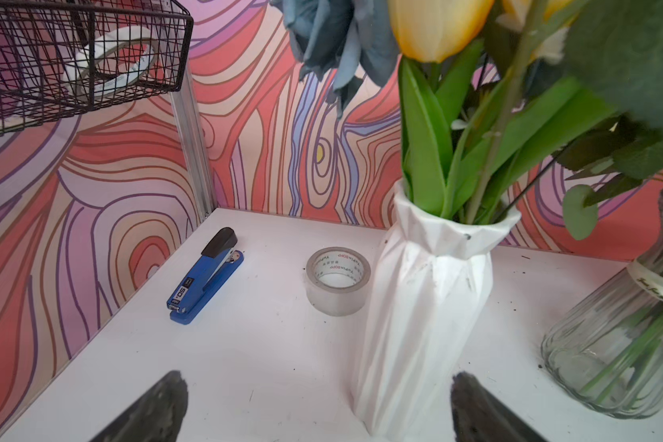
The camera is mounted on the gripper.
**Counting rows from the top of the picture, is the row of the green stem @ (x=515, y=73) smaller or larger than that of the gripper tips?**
Smaller

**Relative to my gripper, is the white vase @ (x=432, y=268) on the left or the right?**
Right

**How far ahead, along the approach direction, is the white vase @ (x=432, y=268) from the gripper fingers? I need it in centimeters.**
About 7.0 centimeters

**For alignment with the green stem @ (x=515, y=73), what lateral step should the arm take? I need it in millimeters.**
68 millimeters to the right

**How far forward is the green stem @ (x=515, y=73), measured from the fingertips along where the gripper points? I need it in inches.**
About 1.6 inches

